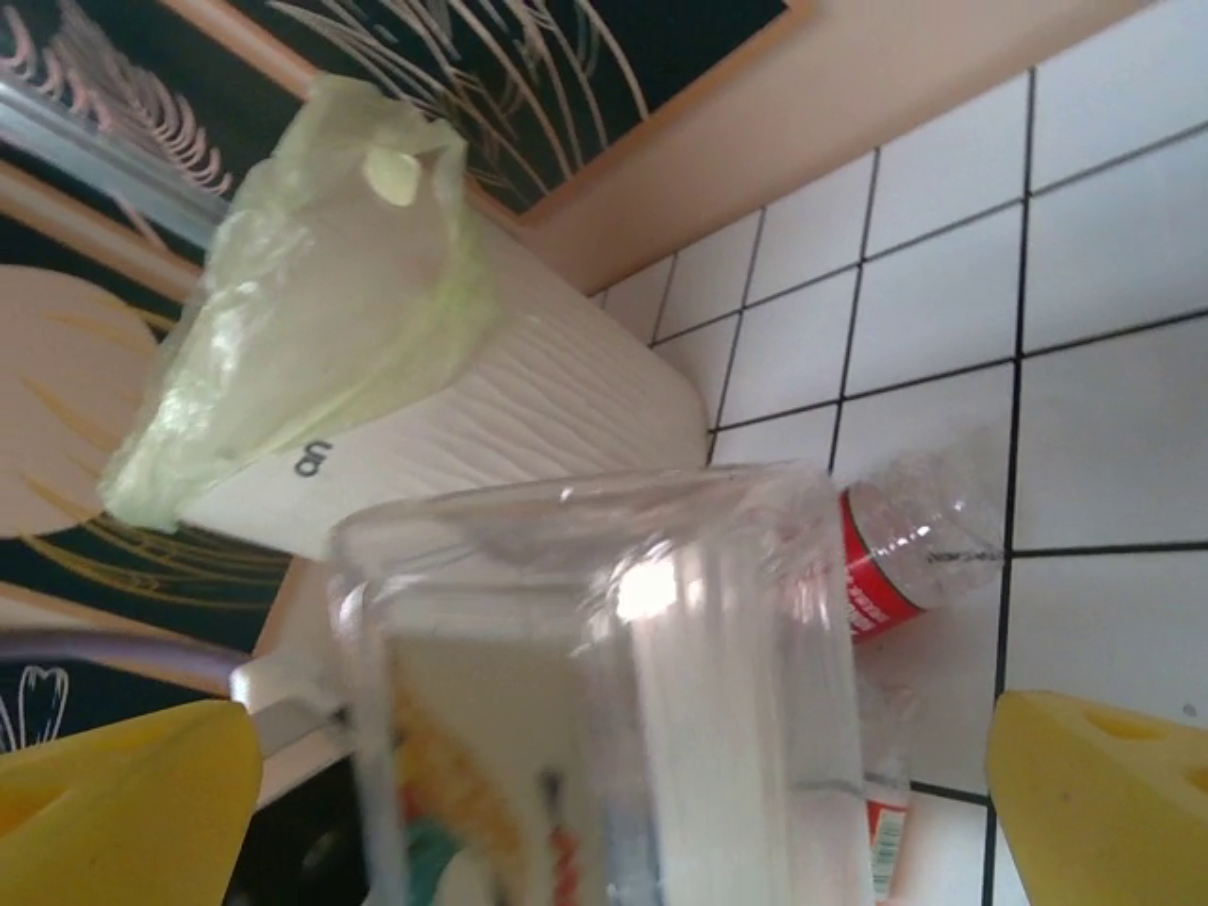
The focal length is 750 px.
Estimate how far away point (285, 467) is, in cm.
35.9
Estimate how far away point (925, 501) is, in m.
0.301
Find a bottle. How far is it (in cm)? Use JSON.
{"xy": [925, 518], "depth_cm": 30.0}
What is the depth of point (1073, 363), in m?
0.332
